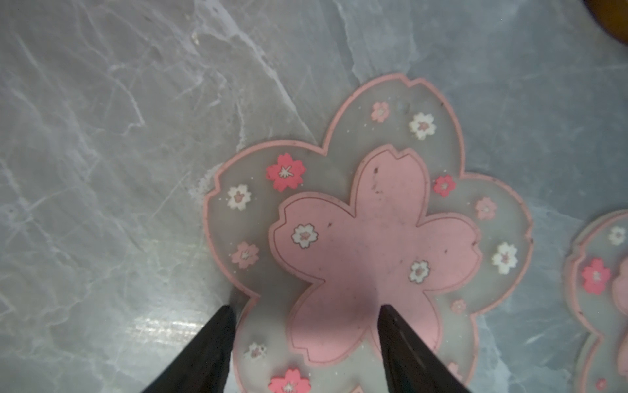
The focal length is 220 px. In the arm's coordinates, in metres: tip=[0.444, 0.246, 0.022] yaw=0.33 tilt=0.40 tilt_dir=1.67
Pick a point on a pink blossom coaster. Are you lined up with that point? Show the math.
Pink blossom coaster: pixel (352, 225)
Going straight down, the gripper lands at: (302, 307)
Gap right in the image ≈ 0.022 m
Gap up in the image ≈ 0.035 m
Image right, in the arm's axes = (cos(yaw), sin(yaw)) = (cos(0.33), sin(0.33)) = (0.946, 0.324)
Image up, in the arm's axes = (-sin(yaw), cos(yaw)) = (-0.324, 0.946)
Move = gap right × image right + gap up × image up = 0.022 × (0.946, 0.324) + 0.035 × (-0.324, 0.946) = (0.009, 0.040) m
New position = tip + move = (0.444, 0.246) + (0.009, 0.040) = (0.453, 0.286) m
Length of the move = √(0.009² + 0.040²) = 0.041 m
Lined up (within 0.02 m)? 0.041 ≥ 0.02, so no
